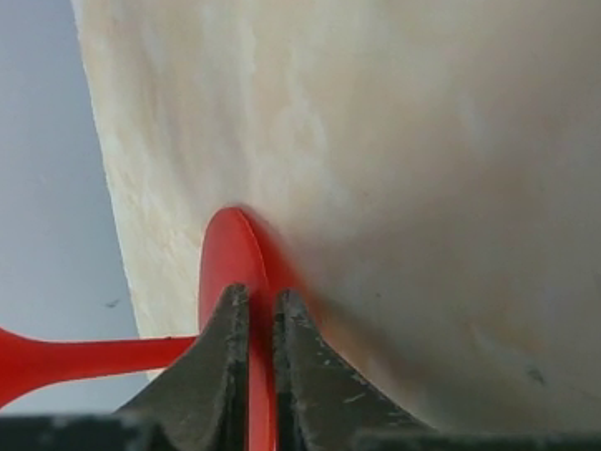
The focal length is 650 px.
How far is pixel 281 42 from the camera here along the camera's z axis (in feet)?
0.41

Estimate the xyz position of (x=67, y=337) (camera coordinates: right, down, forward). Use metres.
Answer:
(-0.154, 0.074, 0.420)

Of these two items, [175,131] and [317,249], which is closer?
[317,249]

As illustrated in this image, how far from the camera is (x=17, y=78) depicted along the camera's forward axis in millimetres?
323

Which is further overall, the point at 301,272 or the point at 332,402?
the point at 301,272

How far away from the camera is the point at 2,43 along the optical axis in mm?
311

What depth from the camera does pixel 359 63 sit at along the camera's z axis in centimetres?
10.5

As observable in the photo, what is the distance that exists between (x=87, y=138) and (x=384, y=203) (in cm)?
28.4

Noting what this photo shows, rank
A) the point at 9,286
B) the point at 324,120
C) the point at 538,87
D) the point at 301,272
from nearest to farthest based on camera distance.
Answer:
the point at 538,87
the point at 324,120
the point at 301,272
the point at 9,286

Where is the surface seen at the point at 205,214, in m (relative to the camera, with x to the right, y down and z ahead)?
(-0.029, -0.003, 0.197)

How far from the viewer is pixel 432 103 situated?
0.09 meters

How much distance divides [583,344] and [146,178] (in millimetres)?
191

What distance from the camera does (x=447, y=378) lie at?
0.365 ft

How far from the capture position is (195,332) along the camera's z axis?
9.75 inches

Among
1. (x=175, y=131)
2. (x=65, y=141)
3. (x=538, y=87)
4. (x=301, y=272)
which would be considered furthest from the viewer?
(x=65, y=141)

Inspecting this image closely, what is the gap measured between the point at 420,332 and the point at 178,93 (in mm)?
106

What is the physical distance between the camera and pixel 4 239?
0.36 metres

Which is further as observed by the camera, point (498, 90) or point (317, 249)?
point (317, 249)

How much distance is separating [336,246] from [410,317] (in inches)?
0.91

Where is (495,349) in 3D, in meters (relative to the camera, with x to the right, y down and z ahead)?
(0.029, 0.018, 0.098)

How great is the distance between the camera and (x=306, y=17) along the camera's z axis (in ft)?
0.37

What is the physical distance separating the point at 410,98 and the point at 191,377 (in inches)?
2.04
